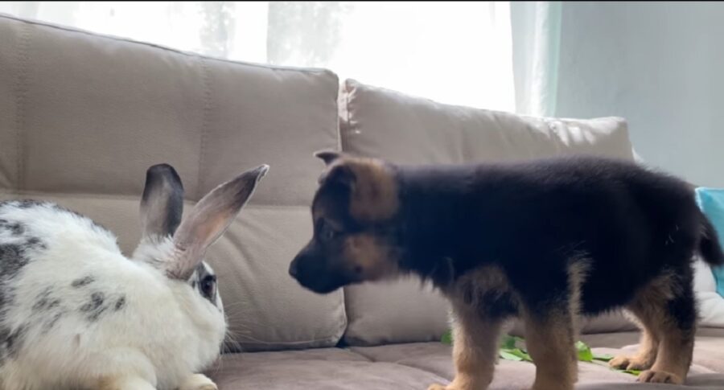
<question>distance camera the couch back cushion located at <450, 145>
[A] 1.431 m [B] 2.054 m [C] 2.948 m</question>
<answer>[B] 2.054 m</answer>
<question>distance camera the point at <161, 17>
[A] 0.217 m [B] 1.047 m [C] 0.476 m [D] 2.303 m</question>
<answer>[D] 2.303 m</answer>
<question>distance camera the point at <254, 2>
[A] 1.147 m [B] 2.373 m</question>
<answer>[B] 2.373 m</answer>
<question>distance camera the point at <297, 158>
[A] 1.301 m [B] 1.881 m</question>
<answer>[B] 1.881 m</answer>
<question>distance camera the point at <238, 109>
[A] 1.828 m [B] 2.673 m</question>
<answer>[A] 1.828 m</answer>
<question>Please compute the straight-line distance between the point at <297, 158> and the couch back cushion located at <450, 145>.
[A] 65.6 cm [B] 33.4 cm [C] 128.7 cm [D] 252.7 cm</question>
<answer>[B] 33.4 cm</answer>
